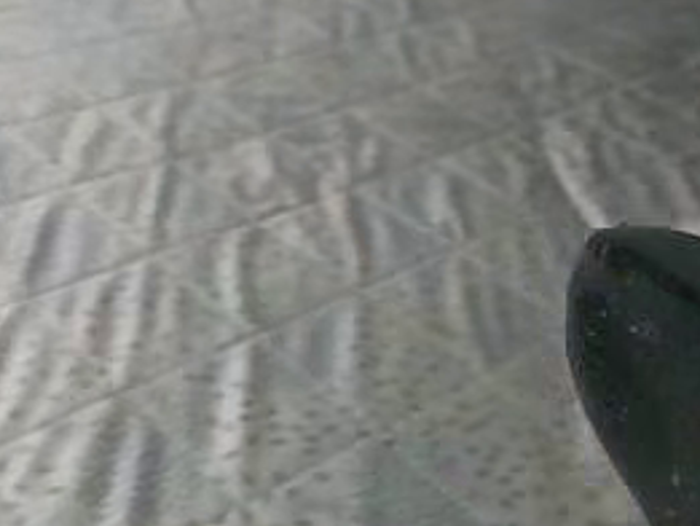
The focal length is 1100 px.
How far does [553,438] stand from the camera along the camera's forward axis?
0.65 m

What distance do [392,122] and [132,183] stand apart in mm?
245

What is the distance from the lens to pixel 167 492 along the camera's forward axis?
1.798 feet

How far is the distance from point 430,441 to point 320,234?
0.629 feet

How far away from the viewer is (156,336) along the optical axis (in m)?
0.64

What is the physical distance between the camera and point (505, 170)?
878 millimetres

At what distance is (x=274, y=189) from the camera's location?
79.1cm

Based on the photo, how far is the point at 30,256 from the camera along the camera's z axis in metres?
0.67

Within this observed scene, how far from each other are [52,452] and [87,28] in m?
0.50

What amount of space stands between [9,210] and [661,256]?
0.66 metres

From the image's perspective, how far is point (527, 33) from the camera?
109.5cm

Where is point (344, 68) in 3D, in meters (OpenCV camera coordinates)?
(-0.006, -0.172, 0.969)

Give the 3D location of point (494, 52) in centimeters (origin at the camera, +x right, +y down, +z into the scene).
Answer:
(13.3, -19.8, 104.8)

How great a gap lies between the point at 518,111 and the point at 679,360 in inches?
35.06

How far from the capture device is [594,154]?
36.42 inches

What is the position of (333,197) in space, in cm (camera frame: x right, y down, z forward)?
(-1.3, -4.8, 80.0)

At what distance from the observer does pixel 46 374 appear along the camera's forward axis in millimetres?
594

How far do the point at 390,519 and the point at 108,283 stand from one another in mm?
226
